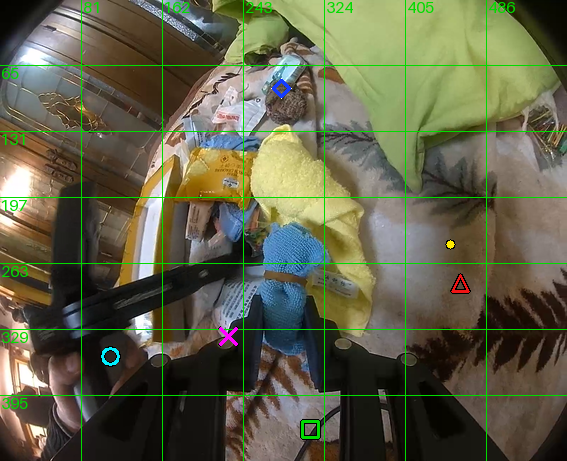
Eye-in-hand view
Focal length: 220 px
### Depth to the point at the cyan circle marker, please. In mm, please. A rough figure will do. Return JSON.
{"estimate_mm": 99}

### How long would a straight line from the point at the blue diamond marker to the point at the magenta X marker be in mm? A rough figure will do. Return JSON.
{"estimate_mm": 248}

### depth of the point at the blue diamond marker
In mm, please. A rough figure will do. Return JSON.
{"estimate_mm": 203}

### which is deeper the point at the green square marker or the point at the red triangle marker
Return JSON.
{"estimate": "point at the green square marker"}

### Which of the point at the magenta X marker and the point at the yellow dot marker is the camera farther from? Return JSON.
{"estimate": "point at the yellow dot marker"}

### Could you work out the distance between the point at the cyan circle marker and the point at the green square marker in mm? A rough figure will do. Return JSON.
{"estimate_mm": 159}

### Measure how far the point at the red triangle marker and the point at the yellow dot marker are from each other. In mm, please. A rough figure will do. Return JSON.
{"estimate_mm": 26}

